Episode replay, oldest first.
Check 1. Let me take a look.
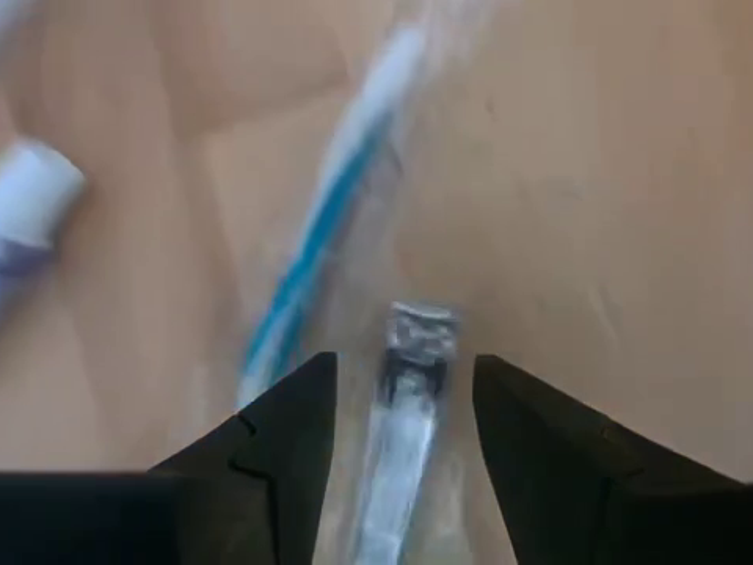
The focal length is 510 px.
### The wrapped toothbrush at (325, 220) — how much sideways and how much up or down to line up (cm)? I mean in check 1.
2.1 centimeters to the left, then 2.7 centimeters up.

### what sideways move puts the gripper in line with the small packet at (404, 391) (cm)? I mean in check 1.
0.2 centimeters to the left.

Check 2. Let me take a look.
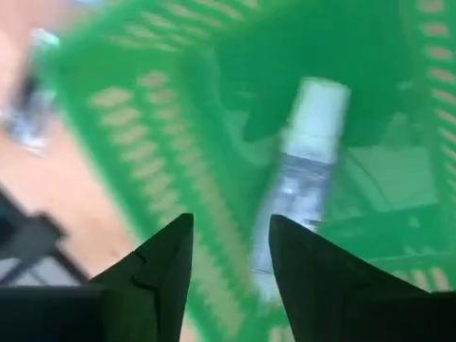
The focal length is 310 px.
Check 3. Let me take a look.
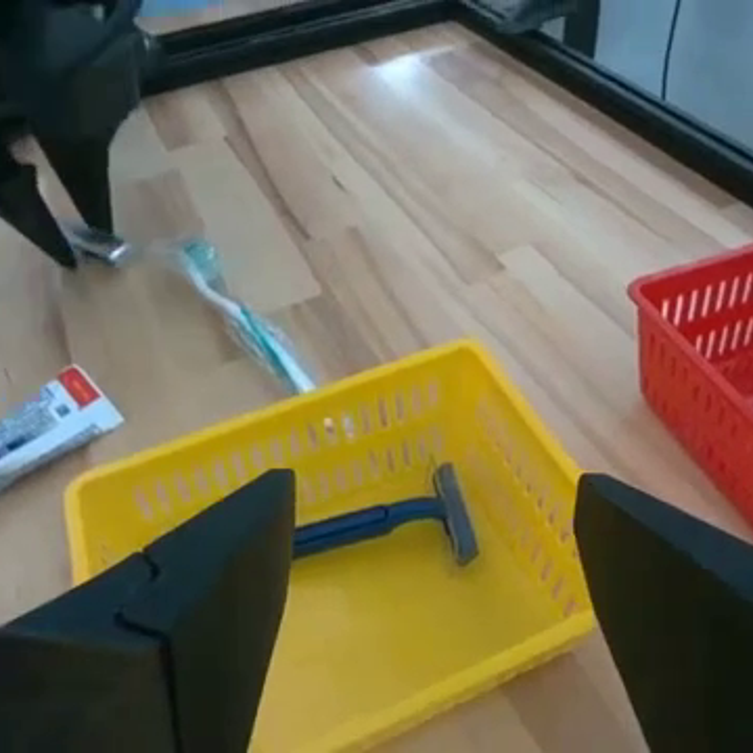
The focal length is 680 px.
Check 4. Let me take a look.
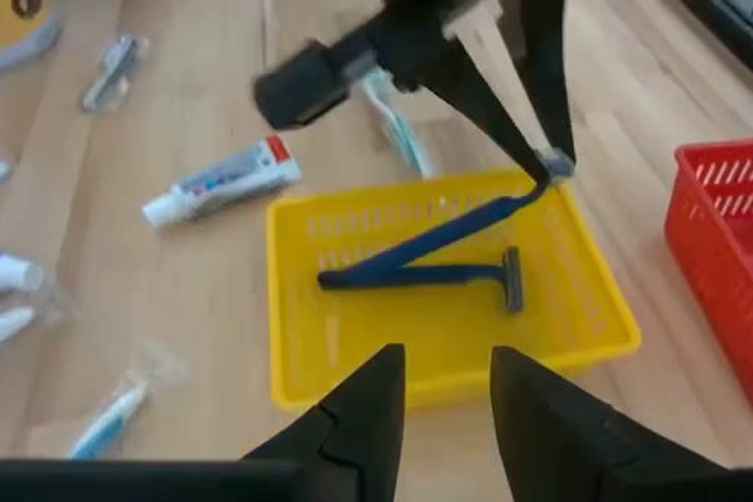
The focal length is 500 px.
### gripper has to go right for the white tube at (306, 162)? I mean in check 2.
Yes.

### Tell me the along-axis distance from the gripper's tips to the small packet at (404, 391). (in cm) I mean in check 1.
1.1 centimeters.

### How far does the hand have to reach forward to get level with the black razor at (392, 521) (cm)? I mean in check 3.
12.1 centimeters.

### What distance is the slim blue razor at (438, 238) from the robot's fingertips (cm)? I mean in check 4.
15.0 centimeters.

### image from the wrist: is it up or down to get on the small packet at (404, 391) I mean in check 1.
Down.

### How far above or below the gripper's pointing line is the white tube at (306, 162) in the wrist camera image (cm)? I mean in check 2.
1.8 centimeters up.

